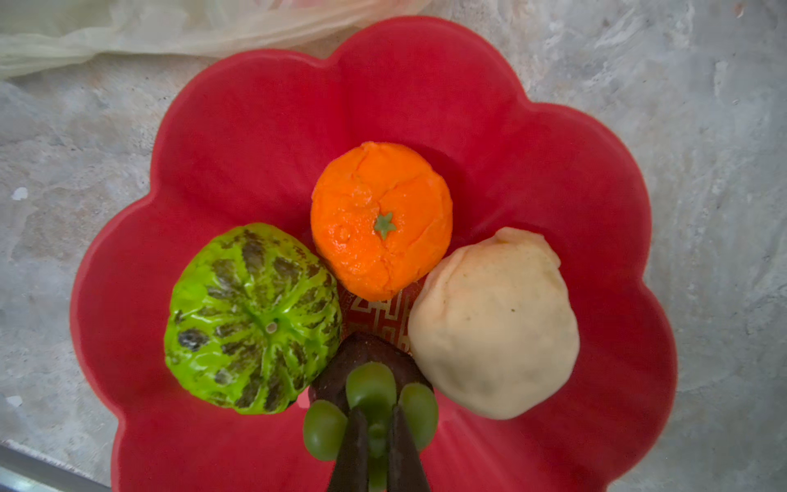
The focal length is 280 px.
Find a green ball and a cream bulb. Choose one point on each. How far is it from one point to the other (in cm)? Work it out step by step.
Green ball: at (251, 317), depth ≈ 10.1 cm
Cream bulb: at (493, 327), depth ≈ 10.9 cm
Offset across the image ≈ 9.2 cm
Depth offset = 10.9 - 10.1 = 0.8 cm
Distance = sqrt(offset across the image^2 + depth offset^2) = sqrt(9.2^2 + 0.8^2) = 9.2 cm
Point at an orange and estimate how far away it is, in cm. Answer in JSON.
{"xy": [380, 219], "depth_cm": 11.2}
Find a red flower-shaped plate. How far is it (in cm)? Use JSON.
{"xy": [298, 85], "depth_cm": 11.8}
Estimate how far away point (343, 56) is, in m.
0.116
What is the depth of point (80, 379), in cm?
16.1
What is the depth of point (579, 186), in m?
0.131
